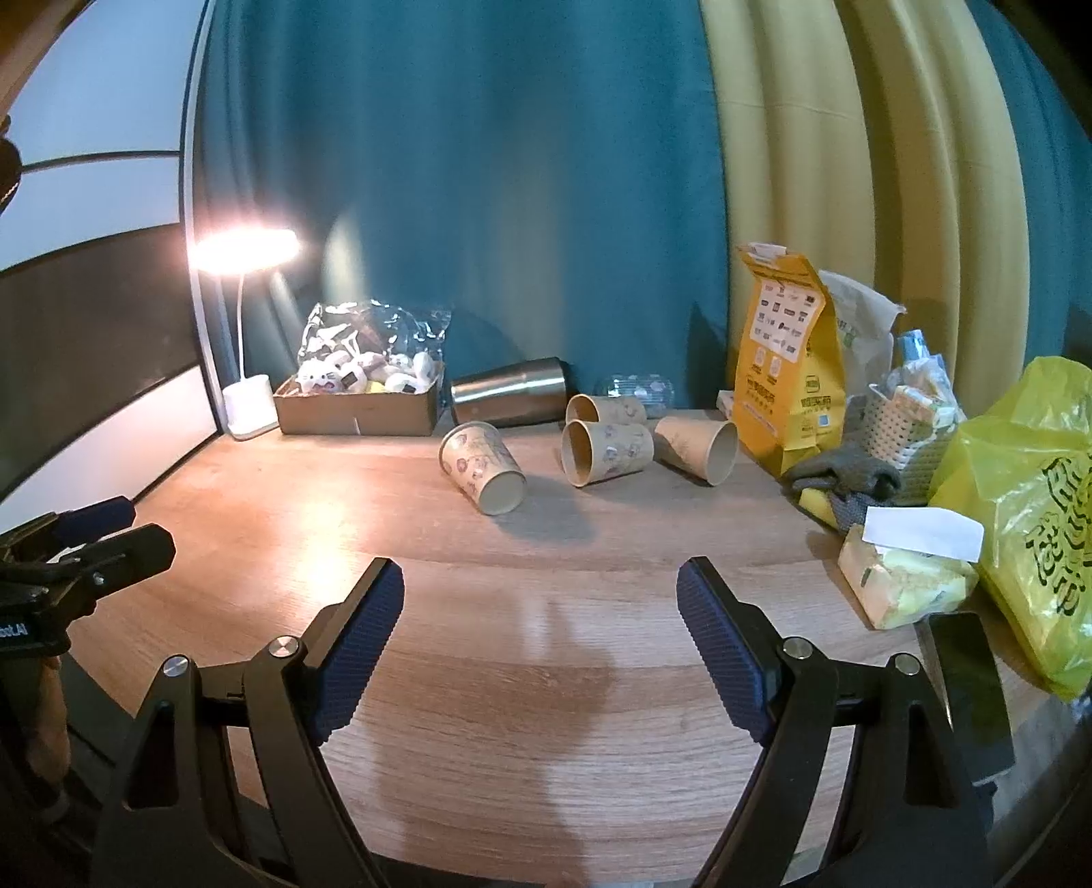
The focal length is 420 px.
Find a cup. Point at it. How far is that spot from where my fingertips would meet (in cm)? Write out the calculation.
Where the fingertips would meet: pixel (542, 563), depth ≈ 12.9 cm
Cup: pixel (476, 458), depth ≈ 40.2 cm
Forward = object depth − fingertip depth = 40.2 − 12.9 = 27.3 cm
Right of the fingertips ≈ -6.1 cm
Down from the fingertips ≈ -2.6 cm
Total distance = √(forward² + right² + down²) = √(27.3² + (-6.1)² + (-2.6)²) = 28.1 cm
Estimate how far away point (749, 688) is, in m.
0.065
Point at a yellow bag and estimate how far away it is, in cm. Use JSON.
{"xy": [790, 383], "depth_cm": 39.2}
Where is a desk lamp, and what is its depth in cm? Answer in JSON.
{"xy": [237, 251], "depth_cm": 42.6}
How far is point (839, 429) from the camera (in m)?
0.404
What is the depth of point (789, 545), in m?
0.338
